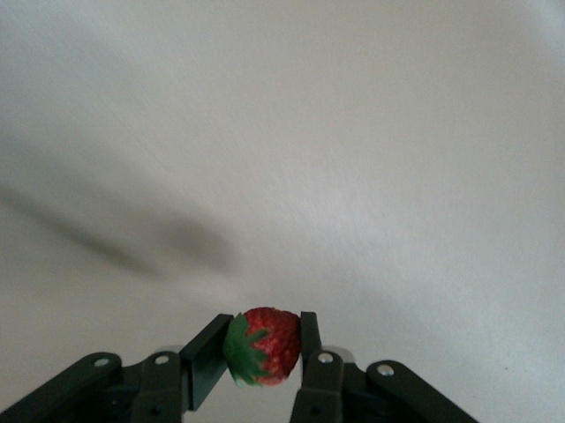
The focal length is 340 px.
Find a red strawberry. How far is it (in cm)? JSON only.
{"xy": [261, 344], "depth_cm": 13.1}
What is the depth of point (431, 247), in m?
0.26
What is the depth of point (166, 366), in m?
0.11
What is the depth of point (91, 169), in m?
0.19
